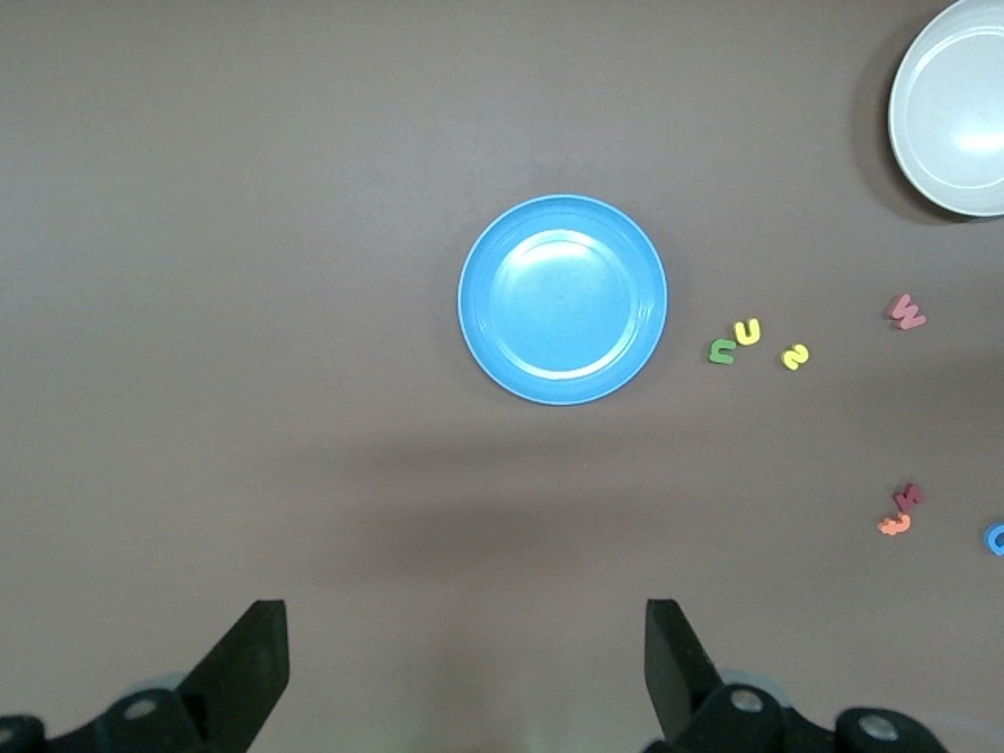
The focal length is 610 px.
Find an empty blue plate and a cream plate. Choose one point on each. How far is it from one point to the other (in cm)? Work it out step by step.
Empty blue plate: at (563, 300), depth: about 59.1 cm
Cream plate: at (949, 110), depth: about 56.7 cm
Gap in the image plane: about 40.2 cm
Depth gap = 59.1 - 56.7 = 2.4 cm
Distance = sqrt(gap in the image plane^2 + depth gap^2) = sqrt(40.2^2 + 2.4^2) = 40.3 cm
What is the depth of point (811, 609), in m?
0.649
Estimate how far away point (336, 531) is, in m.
0.630
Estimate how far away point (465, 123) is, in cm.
56.8
